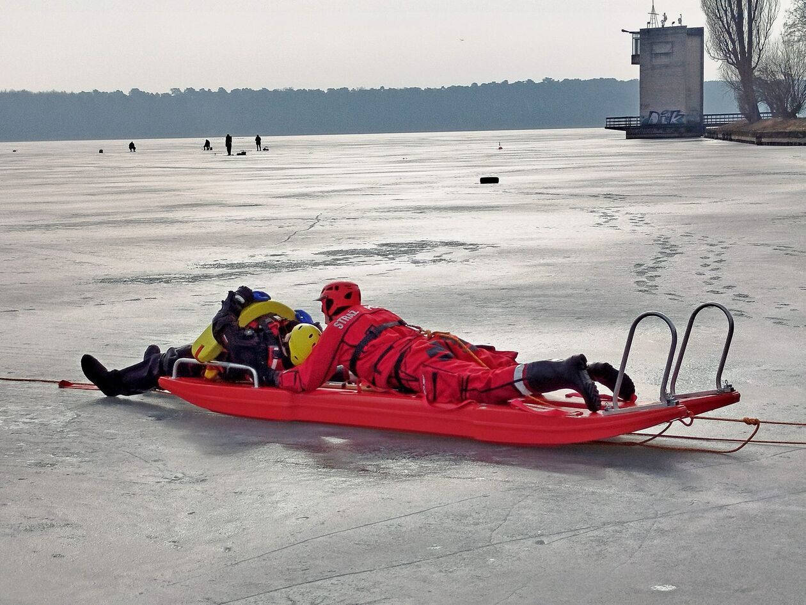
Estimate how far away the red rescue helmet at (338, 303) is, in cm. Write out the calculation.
Edge pixels: (321, 309), (360, 289)
Actual size ≈ 22.4 cm
Size in the image = √((360 - 321)² + (309 - 289)²) = 44 px
Focal length ≈ 1100 px
Depth = focal length · actual size / size in the image = 1100 · 22.4 / 44 = 560.0 cm
